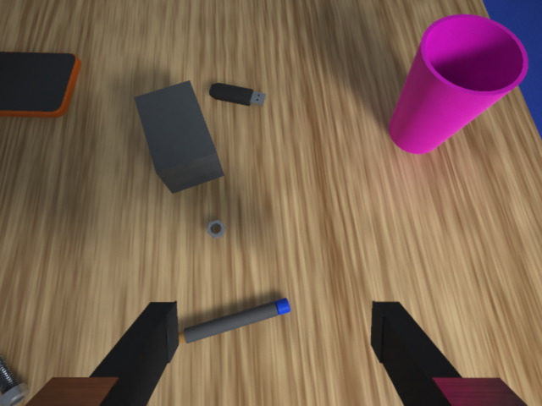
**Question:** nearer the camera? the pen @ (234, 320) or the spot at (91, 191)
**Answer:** The nearer one is the pen @ (234, 320).

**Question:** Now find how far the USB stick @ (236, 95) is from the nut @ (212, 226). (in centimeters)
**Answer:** About 12.4 cm.

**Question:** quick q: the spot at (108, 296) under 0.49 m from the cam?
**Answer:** Yes.

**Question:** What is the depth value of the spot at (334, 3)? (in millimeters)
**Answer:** It's 345 mm away.

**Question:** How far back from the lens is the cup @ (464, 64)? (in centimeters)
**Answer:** Estimated at 24.2 cm.

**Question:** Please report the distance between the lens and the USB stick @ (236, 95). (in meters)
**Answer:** Estimated at 0.294 m.

